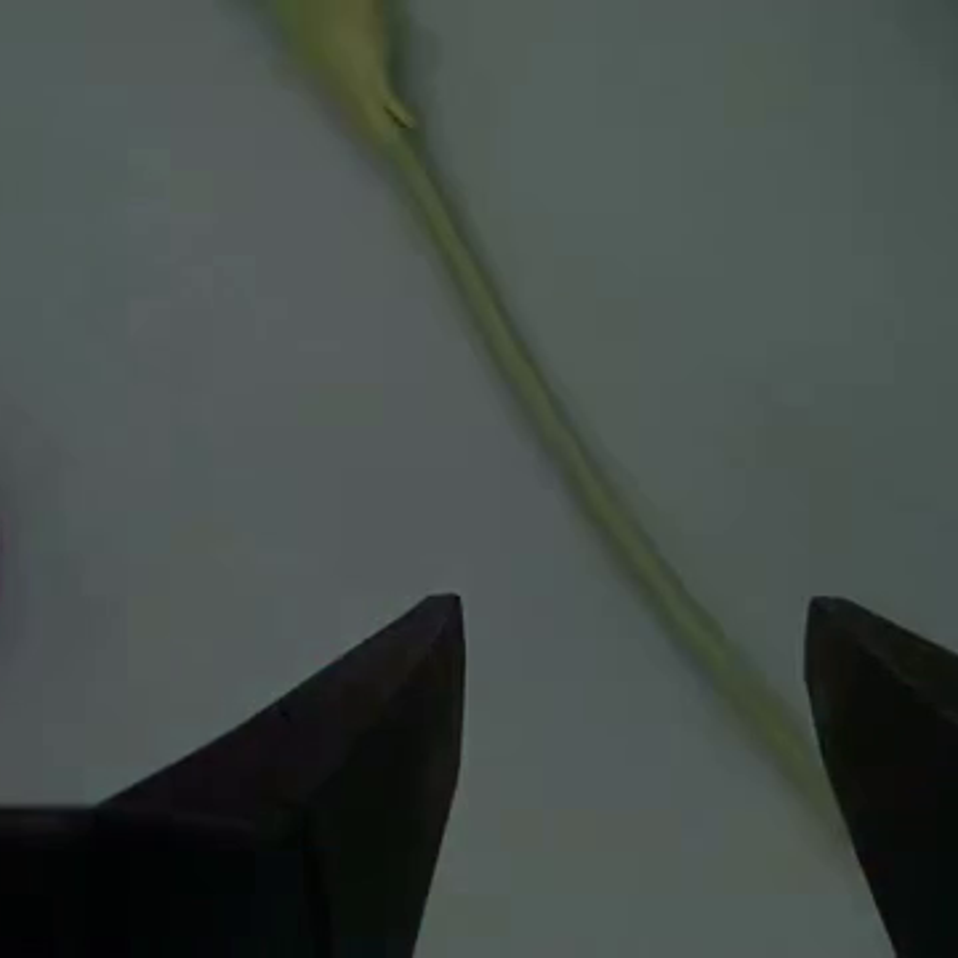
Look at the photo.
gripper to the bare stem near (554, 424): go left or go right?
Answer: Left.
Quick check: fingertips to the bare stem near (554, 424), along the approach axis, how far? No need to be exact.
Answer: 0.05 meters.
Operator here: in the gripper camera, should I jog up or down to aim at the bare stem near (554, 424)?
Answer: Up.
